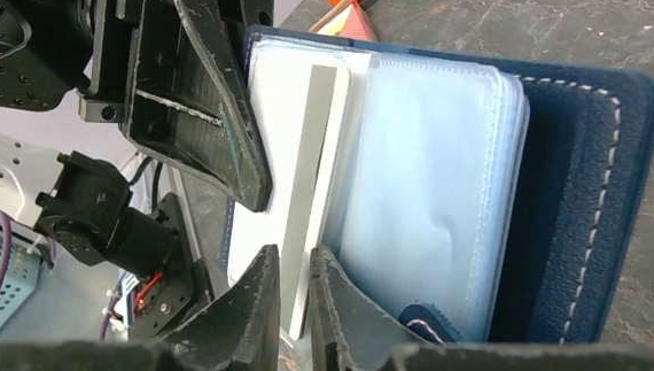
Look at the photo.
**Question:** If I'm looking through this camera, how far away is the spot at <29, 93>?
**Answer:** Approx. 297 millimetres.

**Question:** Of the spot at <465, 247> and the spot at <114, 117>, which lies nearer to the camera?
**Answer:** The spot at <465, 247>.

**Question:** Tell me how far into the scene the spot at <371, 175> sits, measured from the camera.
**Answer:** Approx. 134 millimetres.

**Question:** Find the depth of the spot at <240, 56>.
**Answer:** Approx. 194 millimetres.

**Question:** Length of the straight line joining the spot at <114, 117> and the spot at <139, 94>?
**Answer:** Approx. 19 millimetres.

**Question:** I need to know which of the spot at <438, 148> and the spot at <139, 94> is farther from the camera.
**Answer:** The spot at <139, 94>.

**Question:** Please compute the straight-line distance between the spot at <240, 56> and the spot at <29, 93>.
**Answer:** Approx. 183 millimetres.

